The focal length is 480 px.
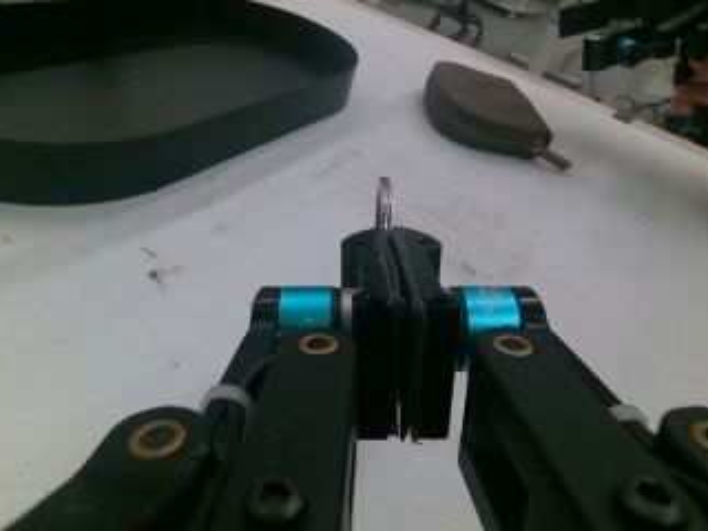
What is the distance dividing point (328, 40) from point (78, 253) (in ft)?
0.919

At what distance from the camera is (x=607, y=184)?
381mm

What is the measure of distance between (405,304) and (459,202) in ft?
0.728

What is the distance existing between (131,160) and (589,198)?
30.6 centimetres

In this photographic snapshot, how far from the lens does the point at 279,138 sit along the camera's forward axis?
295 millimetres

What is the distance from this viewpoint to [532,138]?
0.351 meters

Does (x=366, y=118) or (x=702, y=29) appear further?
(x=702, y=29)

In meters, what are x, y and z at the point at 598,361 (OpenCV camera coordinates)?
(0.110, 0.043, 0.217)

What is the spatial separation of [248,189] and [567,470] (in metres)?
0.219

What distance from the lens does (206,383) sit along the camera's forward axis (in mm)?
155

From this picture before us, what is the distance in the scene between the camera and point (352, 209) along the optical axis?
257 millimetres

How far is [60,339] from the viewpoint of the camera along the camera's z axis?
0.501 ft

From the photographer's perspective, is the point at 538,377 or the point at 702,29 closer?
the point at 538,377

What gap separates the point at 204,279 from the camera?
7.45 inches

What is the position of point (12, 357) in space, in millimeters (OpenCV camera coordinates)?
(-106, 28, 144)

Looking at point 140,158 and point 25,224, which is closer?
point 25,224

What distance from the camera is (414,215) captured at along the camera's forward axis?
27.0cm
